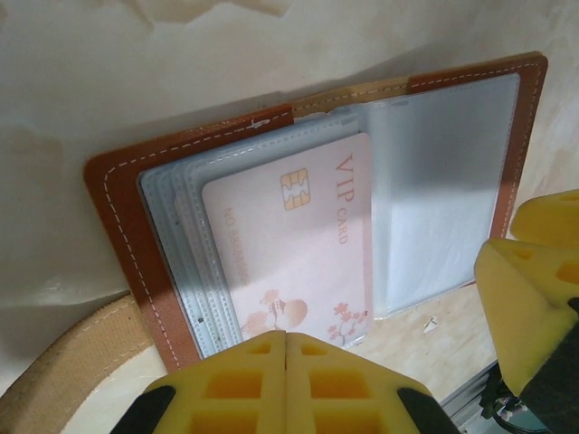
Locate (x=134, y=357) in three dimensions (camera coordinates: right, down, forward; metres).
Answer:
(-0.047, 0.043, 0.111)

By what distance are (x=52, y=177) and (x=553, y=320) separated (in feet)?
0.392

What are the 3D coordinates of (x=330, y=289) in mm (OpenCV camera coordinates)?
(17, 25, 129)

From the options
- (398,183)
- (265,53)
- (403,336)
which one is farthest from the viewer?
(403,336)

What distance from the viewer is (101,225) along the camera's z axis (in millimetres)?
91

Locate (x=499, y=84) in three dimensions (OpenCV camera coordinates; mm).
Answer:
(75, -47, 122)

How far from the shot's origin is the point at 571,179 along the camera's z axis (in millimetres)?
247

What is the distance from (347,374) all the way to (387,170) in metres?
0.071

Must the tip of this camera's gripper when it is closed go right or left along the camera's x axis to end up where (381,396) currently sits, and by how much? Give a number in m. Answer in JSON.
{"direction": "right", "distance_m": 0.016}

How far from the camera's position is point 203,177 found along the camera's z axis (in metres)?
0.091

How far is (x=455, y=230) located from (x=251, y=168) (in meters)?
0.097

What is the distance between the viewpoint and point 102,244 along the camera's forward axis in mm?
93

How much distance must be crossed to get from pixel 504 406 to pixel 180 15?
0.433m

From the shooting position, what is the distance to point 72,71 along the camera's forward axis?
0.247 feet

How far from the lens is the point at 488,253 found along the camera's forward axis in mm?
107

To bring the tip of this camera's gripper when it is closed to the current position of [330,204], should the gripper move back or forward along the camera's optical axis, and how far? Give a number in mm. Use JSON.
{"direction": "forward", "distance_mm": 18}

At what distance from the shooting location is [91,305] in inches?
3.85

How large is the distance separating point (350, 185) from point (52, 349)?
9.6 cm

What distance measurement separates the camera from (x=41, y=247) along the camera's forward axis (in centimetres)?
8.5

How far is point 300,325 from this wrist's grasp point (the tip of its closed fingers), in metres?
0.036

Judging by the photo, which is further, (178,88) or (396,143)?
(396,143)

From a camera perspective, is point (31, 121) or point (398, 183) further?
point (398, 183)

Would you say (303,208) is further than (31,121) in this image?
Yes

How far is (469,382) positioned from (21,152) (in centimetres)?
34.6

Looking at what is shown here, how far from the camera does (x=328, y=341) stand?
0.459ft

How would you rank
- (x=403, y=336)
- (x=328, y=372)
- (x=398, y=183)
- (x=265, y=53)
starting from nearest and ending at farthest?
1. (x=328, y=372)
2. (x=265, y=53)
3. (x=398, y=183)
4. (x=403, y=336)

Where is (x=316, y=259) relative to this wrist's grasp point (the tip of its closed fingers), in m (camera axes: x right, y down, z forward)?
(0.010, -0.021, 0.025)
